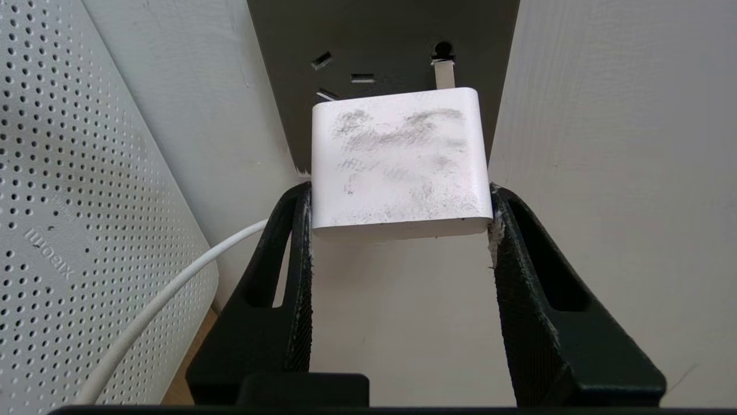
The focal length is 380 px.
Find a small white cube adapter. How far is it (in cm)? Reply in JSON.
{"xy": [400, 182], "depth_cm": 12.0}
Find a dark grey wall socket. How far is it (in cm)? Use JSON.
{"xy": [346, 48], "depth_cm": 13.6}
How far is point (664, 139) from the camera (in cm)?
16.2
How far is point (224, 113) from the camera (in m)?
0.18
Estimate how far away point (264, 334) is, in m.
0.08
